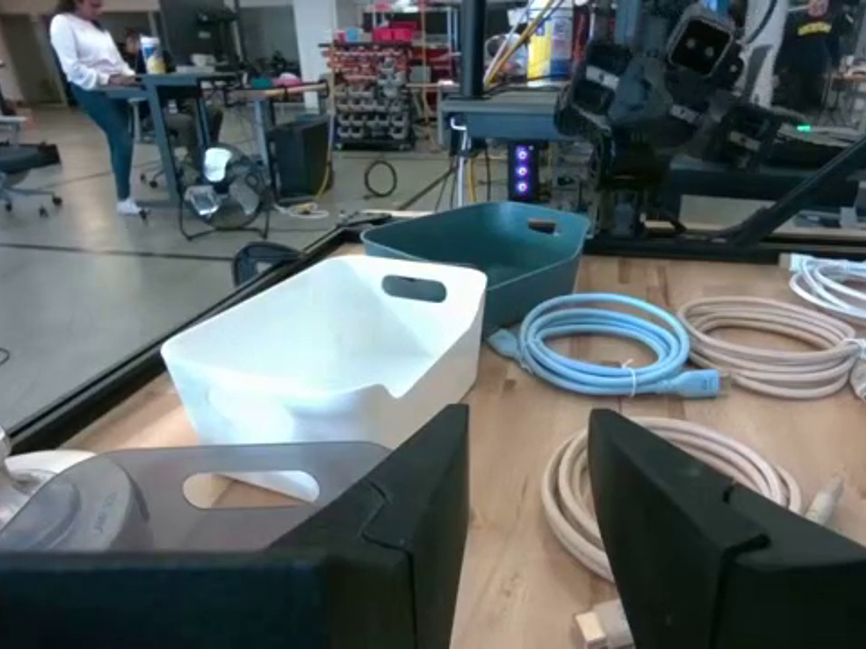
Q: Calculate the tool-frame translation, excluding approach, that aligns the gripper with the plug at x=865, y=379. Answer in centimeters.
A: 21.9 to the right / 8.9 down
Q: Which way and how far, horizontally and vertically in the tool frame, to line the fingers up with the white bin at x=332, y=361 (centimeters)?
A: 11.0 to the left / 10.3 down
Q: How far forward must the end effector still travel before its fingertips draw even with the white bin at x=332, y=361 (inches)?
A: 10.9
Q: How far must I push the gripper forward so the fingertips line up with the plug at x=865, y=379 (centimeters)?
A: 21.6
